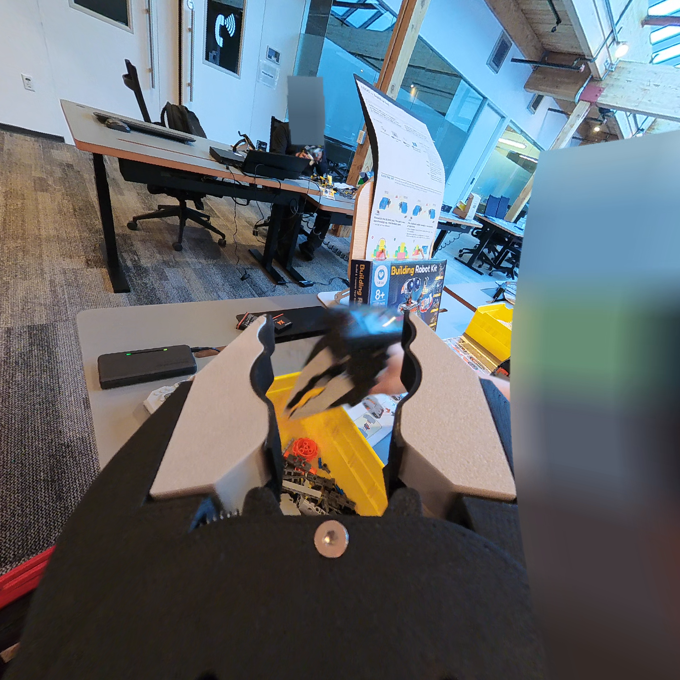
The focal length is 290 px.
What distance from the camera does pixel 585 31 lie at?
3.98 m

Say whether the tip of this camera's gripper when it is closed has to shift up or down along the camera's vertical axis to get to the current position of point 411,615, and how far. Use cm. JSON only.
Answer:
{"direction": "down", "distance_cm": 5.5}

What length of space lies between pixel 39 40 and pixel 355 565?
15.411 ft

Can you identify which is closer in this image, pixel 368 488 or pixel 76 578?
pixel 76 578

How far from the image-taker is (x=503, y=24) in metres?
4.60

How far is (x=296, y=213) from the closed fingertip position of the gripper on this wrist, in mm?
2056

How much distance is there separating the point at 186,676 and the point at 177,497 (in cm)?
3.0

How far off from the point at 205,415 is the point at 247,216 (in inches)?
141.73

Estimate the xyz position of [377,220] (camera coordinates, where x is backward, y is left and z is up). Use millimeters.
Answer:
(-648, -84, 272)

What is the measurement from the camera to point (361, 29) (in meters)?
3.56

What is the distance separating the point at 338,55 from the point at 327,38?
22.6cm

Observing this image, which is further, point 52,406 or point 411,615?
point 52,406

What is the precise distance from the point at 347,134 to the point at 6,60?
3626 millimetres

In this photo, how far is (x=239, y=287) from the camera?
206.7 cm

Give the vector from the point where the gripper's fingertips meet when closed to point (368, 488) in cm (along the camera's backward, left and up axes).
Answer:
(-22.4, -3.8, -21.0)

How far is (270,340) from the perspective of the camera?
0.391 ft

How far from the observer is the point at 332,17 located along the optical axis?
332.8 centimetres

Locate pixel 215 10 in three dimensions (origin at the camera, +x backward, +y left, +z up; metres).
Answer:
(-3.090, 1.352, 3.573)

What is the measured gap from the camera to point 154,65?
3122 mm

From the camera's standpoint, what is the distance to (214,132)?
3771 mm

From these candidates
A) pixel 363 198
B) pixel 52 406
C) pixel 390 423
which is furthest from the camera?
pixel 52 406

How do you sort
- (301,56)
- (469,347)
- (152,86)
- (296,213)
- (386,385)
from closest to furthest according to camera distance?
(386,385), (469,347), (296,213), (152,86), (301,56)

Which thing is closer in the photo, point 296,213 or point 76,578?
point 76,578

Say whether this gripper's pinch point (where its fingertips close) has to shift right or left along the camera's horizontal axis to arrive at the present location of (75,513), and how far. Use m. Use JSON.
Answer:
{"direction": "left", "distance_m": 0.053}

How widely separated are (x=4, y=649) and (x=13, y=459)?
0.56 m

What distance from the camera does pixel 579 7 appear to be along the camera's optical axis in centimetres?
363.6

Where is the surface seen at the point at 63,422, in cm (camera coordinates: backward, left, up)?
(-102.0, 99.0, -29.5)
